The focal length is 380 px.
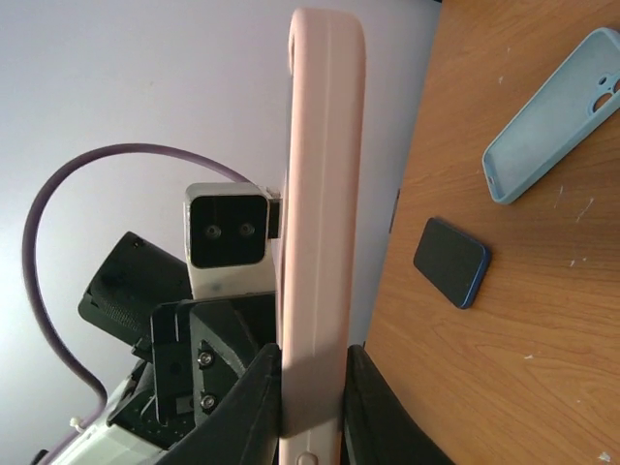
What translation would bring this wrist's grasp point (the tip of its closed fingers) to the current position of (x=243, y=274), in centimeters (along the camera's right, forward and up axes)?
(-3.9, 12.1, 0.8)

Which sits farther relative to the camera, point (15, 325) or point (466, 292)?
point (15, 325)

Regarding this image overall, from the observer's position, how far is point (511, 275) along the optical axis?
0.344 m

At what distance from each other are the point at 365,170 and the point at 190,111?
334mm

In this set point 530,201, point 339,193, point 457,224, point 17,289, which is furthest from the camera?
point 17,289

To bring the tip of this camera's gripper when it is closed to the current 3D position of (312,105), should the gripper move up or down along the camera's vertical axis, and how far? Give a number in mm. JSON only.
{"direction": "up", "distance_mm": 54}

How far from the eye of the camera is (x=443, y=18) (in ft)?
2.077

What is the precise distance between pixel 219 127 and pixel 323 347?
65.5 cm

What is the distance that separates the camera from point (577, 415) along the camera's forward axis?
25.3cm

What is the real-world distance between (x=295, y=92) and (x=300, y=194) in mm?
18

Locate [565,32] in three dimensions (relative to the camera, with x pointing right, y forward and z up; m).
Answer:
(0.236, 0.345, 0.183)

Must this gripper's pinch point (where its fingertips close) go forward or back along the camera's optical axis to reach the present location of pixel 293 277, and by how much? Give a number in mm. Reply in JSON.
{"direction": "back", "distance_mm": 28}

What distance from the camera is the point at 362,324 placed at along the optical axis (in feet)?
2.377

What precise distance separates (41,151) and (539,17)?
729 millimetres

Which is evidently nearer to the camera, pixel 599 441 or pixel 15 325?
pixel 599 441

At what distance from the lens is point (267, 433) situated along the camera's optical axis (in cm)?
6.5

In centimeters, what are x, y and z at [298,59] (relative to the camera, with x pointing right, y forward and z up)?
(-0.2, 6.4, 2.9)

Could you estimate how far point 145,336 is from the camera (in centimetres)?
27.5

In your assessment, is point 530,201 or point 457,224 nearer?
point 530,201

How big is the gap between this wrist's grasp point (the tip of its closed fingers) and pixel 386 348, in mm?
498

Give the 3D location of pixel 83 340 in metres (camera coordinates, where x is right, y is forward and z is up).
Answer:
(-0.388, 0.644, -0.189)

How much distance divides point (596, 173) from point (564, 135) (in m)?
0.052

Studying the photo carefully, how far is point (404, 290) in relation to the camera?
0.547 meters

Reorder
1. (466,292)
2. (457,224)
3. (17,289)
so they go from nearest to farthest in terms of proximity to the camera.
(466,292)
(457,224)
(17,289)

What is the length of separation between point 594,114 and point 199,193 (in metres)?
0.293

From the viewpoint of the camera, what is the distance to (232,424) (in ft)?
0.187

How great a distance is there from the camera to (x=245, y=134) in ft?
2.226
